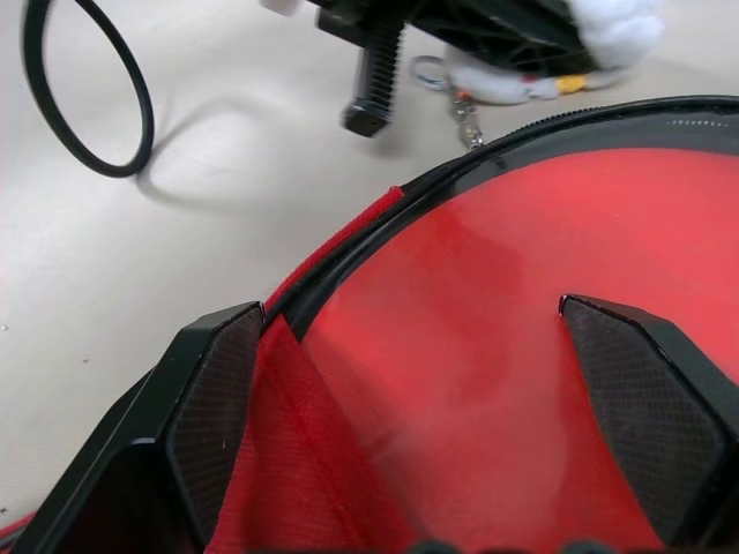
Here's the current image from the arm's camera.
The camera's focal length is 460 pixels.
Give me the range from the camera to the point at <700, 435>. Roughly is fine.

0.06 m.

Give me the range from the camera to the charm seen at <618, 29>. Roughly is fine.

0.14 m.

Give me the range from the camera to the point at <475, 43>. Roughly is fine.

0.15 m.

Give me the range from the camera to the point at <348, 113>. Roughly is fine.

0.14 m.

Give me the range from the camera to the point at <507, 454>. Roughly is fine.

0.09 m.

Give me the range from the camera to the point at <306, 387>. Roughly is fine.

0.10 m.

